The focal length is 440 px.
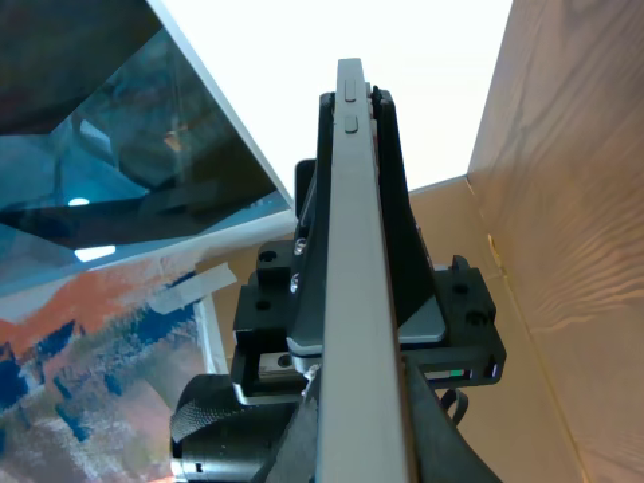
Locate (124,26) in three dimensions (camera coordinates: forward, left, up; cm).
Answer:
(46.4, 20.4, 22.3)

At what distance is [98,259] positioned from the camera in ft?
3.176

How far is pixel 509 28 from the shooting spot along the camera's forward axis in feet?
1.636

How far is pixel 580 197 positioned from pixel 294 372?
42.8 cm

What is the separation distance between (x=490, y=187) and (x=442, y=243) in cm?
16.1

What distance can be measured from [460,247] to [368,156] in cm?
78.4

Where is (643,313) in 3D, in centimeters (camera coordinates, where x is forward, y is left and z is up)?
(39.4, -31.0, -6.9)

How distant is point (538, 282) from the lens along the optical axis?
65.1 cm

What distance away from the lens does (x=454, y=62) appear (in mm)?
547

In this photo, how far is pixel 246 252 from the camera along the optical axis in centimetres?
92.6

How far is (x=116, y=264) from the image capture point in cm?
96.3

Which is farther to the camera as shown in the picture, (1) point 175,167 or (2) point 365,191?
(1) point 175,167

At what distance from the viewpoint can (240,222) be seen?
3.088 feet

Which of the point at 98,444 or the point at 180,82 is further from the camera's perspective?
the point at 98,444

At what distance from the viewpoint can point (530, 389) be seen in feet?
2.456

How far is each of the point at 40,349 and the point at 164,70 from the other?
0.695 meters

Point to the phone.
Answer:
(358, 269)

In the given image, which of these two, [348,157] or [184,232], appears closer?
[348,157]
